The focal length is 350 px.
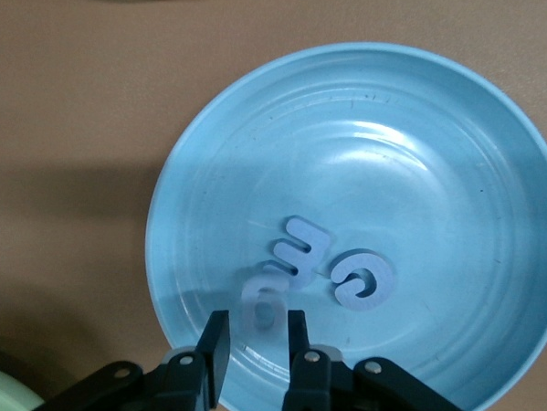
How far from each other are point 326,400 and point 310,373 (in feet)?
0.064

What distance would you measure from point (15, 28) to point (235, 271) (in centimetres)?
17.0

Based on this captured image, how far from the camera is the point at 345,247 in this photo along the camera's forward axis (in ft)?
0.607

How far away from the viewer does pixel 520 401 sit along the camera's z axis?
19.9cm

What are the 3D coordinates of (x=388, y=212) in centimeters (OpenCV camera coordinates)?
(5.9, 0.3, 18.1)

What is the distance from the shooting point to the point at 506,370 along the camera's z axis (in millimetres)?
170

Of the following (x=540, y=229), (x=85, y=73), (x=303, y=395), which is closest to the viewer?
(x=303, y=395)

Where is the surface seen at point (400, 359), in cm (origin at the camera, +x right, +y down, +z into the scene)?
(7.0, 8.4, 19.2)

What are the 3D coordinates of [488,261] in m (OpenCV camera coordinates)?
(0.110, 0.029, 0.179)

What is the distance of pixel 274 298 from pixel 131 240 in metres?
0.086

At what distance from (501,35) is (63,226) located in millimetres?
250

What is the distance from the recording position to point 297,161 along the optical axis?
0.179m

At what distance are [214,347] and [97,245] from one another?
0.110 metres

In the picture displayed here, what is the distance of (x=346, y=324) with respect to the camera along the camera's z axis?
0.193m

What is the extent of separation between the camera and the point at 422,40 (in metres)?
0.170

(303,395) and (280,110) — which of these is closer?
(303,395)

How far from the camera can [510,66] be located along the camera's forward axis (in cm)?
16.9

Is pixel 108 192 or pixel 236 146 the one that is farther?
pixel 108 192

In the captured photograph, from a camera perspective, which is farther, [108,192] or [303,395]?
[108,192]

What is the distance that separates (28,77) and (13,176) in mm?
55

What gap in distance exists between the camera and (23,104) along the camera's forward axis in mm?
190

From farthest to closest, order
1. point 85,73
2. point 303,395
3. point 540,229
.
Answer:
point 85,73, point 540,229, point 303,395

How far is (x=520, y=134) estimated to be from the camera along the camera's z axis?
152 millimetres
